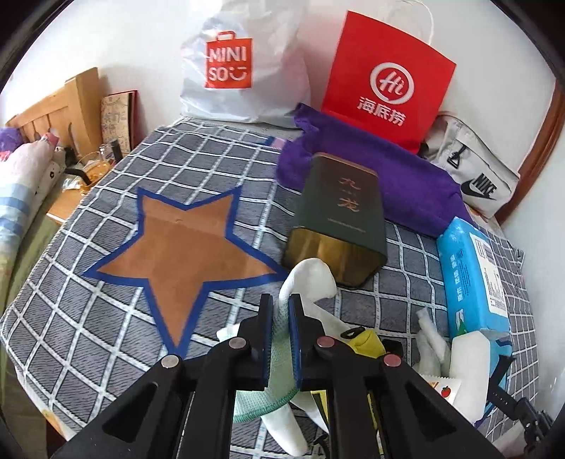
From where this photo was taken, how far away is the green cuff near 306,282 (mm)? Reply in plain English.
The range from the camera to the green cuff near 306,282 is 143 mm.

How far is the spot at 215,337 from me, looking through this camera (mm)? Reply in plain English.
The distance between the lens and the spot at 215,337 is 151 mm.

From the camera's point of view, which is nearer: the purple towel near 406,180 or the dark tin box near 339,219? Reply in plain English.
Between the purple towel near 406,180 and the dark tin box near 339,219, the one closer to the camera is the dark tin box.

